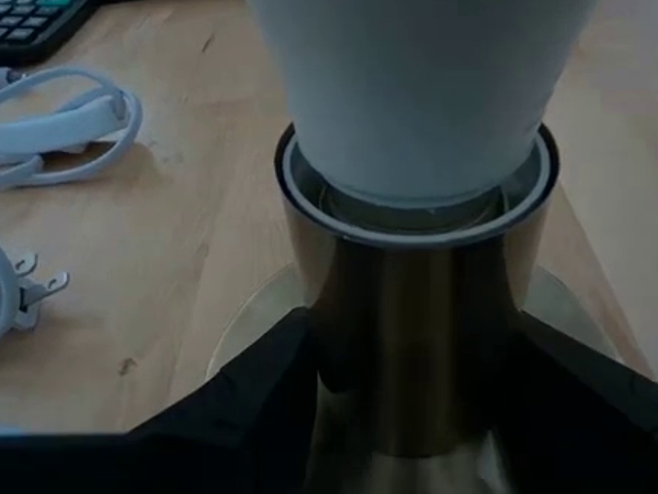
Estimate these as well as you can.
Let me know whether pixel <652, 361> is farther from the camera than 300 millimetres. No.
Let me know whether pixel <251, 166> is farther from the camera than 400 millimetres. No.
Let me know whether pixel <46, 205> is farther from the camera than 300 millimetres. No.
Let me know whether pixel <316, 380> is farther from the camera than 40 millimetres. Yes.
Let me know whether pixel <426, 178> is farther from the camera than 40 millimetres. Yes.
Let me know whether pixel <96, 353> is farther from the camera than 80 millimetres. Yes.
